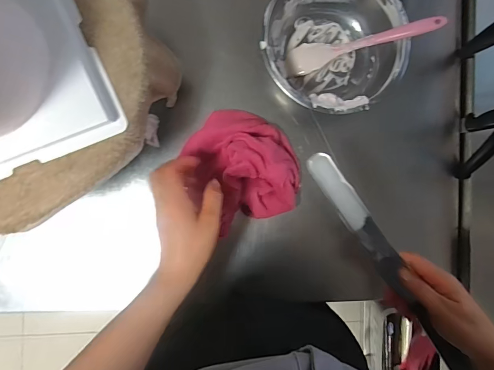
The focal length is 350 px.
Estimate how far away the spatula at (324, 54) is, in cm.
44.3
